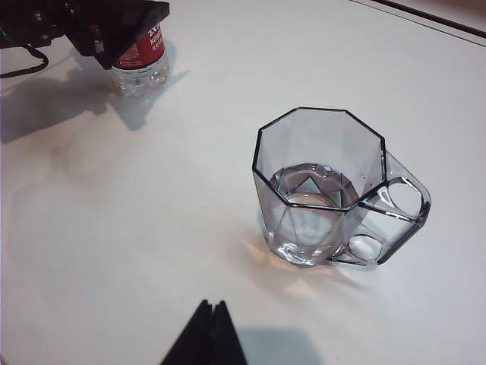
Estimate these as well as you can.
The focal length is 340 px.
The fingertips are 16.3cm off the table.
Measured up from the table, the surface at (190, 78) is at 0.0cm.
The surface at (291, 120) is 9.7cm above the table.
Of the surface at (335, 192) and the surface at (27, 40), the surface at (27, 40) is higher.
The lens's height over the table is 26.3cm.
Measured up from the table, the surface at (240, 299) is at 0.0cm.
